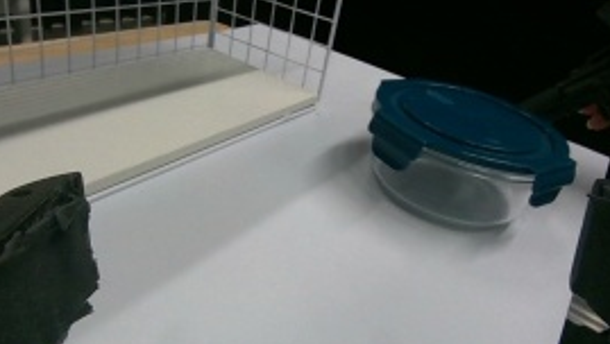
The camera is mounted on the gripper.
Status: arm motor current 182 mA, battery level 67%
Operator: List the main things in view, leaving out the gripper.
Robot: round glass container with blue lid, wire basket, white table
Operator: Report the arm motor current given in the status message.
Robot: 182 mA
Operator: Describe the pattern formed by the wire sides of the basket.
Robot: a square grid
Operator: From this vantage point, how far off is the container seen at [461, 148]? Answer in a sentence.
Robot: It's 32.9 cm away.
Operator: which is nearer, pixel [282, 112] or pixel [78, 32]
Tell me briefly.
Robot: Pixel [282, 112], I think.
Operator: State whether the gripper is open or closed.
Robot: open
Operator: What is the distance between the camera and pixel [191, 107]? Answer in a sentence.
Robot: Pixel [191, 107] sits about 42.3 cm away.
